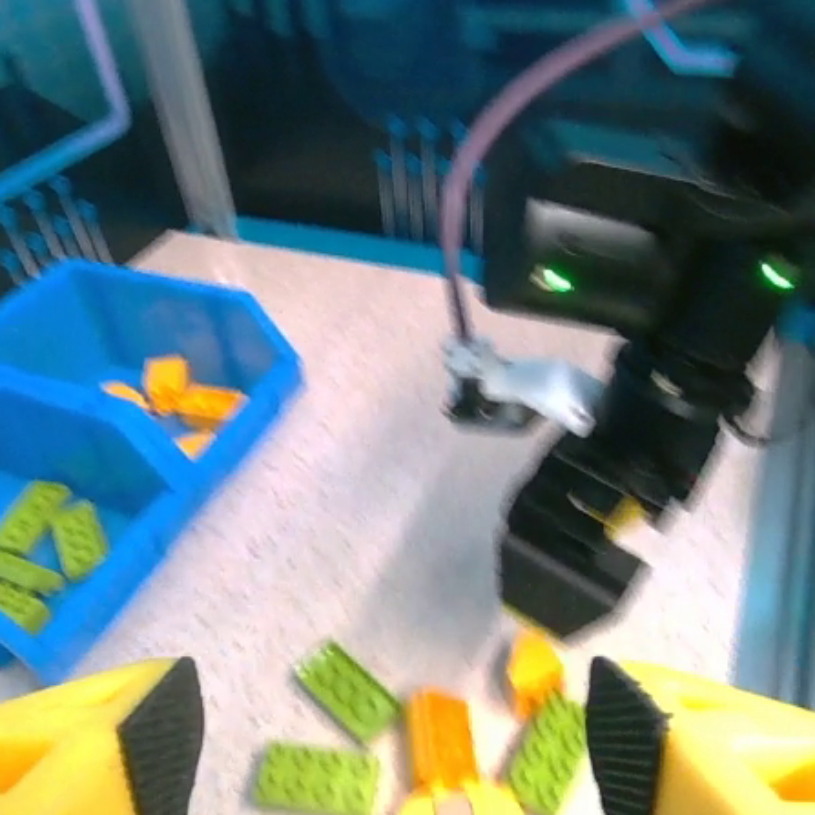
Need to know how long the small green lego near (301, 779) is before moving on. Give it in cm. The longest measurement of the small green lego near (301, 779) is around 6.4 cm.
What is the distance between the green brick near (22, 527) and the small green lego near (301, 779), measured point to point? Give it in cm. The direct distance between the green brick near (22, 527) and the small green lego near (301, 779) works out to 30.2 cm.
